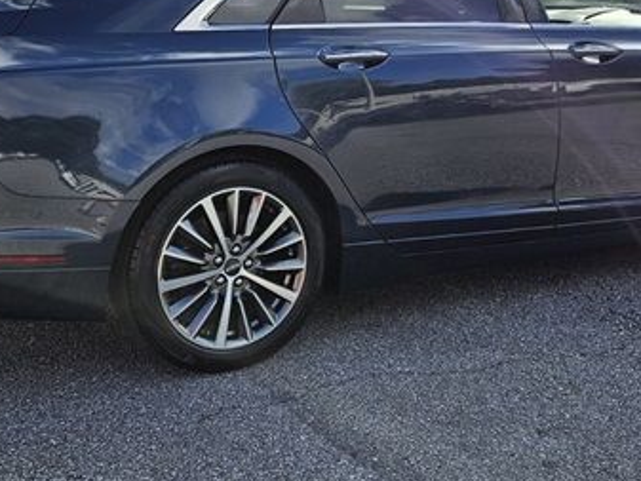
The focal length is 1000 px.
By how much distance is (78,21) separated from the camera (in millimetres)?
3234

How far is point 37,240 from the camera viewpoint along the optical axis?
3170 millimetres

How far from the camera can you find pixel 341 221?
3.67m

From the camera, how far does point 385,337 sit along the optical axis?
12.8 feet

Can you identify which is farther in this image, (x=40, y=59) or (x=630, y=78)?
(x=630, y=78)

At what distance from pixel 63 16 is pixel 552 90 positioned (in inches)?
74.9

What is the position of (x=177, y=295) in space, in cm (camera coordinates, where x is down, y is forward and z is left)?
(19, 344, 48)

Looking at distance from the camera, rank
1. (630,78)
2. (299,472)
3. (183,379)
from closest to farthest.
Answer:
(299,472) < (183,379) < (630,78)

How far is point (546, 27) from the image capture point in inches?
158

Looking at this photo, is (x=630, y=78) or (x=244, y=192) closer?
(x=244, y=192)

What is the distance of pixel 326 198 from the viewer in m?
3.65

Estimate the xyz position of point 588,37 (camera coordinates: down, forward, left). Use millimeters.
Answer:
(-837, 4071, -1103)

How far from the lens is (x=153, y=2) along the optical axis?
3347 millimetres

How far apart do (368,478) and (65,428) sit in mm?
968

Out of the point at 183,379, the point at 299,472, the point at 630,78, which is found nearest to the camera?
the point at 299,472

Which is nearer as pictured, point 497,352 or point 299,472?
point 299,472

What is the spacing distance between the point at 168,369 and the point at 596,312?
5.86ft

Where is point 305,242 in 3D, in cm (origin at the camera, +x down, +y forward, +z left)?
(1, 359, 5)

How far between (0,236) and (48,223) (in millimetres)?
147

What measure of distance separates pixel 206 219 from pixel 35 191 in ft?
1.89

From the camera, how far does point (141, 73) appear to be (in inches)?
126

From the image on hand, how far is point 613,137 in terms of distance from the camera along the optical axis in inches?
163

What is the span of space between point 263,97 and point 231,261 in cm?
57
